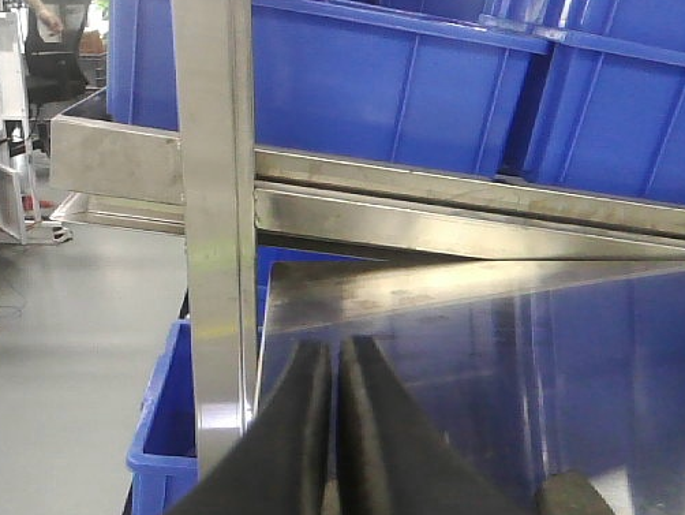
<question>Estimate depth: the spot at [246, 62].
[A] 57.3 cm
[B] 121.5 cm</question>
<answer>A</answer>
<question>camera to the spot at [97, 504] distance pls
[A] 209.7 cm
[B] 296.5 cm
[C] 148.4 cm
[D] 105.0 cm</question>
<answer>C</answer>
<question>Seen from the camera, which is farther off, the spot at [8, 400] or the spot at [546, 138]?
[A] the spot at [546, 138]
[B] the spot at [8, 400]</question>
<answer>B</answer>
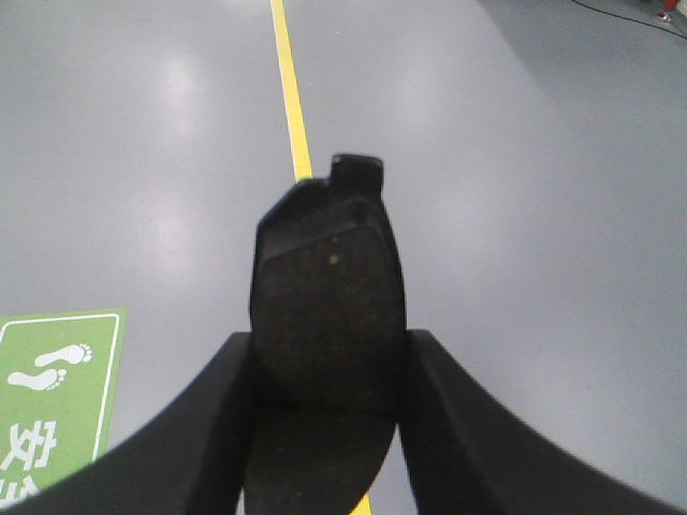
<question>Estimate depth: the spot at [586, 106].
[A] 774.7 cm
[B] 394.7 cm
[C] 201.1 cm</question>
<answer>C</answer>
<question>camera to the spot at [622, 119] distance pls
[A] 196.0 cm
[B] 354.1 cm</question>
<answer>A</answer>
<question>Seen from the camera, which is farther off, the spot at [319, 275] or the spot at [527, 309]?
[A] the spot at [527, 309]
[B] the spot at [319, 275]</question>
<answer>A</answer>
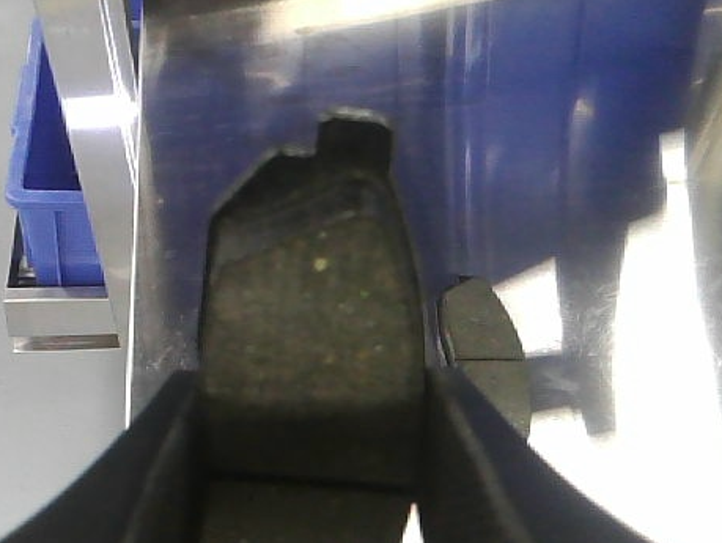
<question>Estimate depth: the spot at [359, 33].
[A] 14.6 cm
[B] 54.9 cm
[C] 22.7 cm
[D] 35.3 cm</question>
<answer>B</answer>
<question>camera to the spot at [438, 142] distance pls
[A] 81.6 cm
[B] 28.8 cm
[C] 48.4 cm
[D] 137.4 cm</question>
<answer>C</answer>
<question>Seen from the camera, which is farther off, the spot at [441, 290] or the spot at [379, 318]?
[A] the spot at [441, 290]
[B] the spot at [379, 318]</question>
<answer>A</answer>
